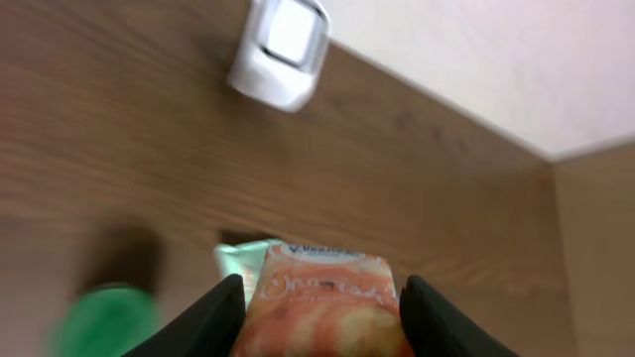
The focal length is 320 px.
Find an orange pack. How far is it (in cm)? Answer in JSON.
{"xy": [322, 312], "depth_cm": 7.9}
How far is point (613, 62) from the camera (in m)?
0.499
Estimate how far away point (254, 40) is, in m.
0.349
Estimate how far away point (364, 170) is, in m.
0.479
